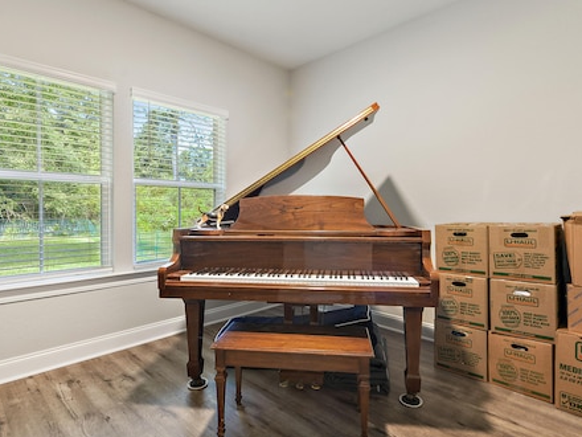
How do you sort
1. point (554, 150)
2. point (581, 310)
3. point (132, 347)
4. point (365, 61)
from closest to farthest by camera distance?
1. point (581, 310)
2. point (554, 150)
3. point (132, 347)
4. point (365, 61)

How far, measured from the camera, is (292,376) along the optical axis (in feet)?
6.36

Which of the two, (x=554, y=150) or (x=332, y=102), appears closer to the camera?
(x=554, y=150)

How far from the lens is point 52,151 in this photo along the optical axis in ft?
7.86

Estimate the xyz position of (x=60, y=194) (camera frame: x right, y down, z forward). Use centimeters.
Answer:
(-165, -18, 246)

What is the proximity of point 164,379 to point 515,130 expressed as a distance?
2.94 meters

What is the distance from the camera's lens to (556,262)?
1.85 metres

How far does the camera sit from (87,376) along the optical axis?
2.24 meters

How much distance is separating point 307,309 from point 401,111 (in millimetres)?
2163

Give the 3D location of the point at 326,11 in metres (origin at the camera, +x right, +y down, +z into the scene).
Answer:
(0.30, -1.75, 2.74)

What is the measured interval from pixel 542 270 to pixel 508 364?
60cm

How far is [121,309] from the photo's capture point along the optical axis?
2.68m

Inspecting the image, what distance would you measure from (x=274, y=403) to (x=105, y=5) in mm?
3020

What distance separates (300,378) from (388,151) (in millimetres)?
2091

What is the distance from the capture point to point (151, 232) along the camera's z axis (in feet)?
9.56

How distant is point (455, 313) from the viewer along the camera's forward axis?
2160mm

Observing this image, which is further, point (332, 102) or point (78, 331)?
point (332, 102)

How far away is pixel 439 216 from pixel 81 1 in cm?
319

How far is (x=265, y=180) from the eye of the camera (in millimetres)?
2083

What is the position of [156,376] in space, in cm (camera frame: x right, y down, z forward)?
(-86, 102, 222)

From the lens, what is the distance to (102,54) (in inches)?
100

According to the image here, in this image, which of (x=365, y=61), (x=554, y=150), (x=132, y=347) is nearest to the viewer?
(x=554, y=150)
